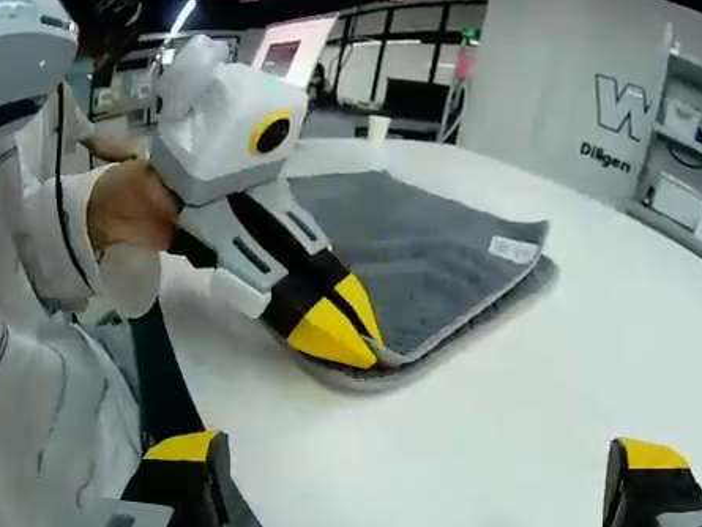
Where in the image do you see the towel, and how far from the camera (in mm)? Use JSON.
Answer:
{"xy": [420, 250], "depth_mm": 325}

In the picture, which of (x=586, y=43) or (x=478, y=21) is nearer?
(x=586, y=43)

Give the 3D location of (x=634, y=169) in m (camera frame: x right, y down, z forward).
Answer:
(2.136, -0.798, 1.815)

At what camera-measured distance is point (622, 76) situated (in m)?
1.679

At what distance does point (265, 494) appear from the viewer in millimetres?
123

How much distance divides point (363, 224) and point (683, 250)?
0.987 metres

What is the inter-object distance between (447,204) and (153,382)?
47.5 cm

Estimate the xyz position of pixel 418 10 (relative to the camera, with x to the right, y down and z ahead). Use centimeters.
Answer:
(71.2, -341.1, 345.5)

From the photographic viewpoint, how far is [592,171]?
2120 mm

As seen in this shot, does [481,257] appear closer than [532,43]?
Yes

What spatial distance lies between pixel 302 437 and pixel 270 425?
0.018 meters

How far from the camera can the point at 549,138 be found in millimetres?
2309

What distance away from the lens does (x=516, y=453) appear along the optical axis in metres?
0.144

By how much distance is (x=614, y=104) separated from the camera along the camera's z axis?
1819 mm

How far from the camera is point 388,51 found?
4.017m

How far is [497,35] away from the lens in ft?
7.503

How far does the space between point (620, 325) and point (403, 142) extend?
98.7 centimetres

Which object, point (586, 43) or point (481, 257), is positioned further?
point (586, 43)
